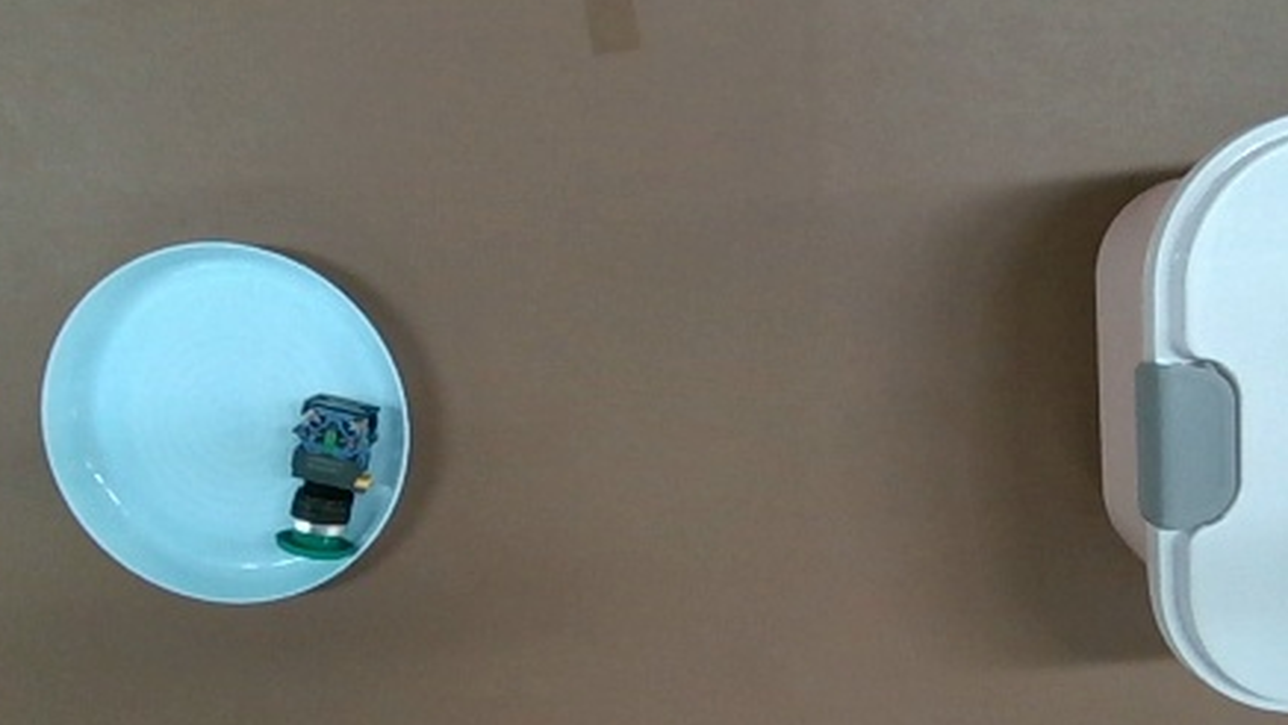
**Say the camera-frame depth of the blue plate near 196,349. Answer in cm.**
It's roughly 57.9 cm from the lens.

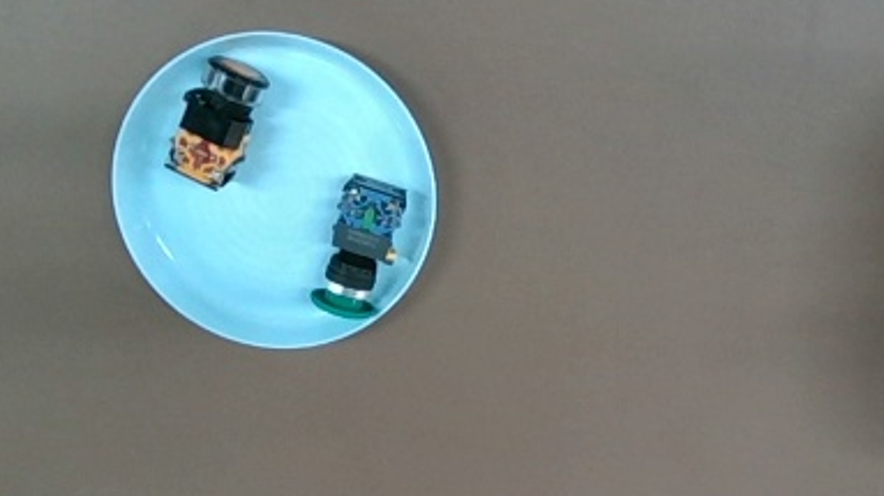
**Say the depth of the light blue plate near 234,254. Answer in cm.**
It's roughly 53.8 cm from the lens.

